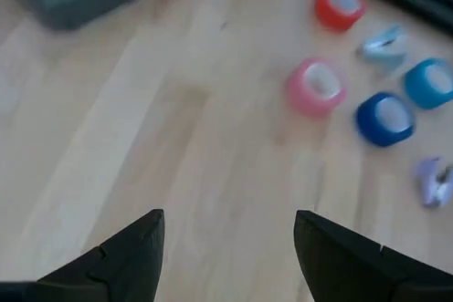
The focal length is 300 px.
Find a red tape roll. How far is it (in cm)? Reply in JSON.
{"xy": [340, 13], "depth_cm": 36.7}
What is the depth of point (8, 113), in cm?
24.5
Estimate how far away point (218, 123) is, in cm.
29.5
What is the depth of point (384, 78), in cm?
38.3
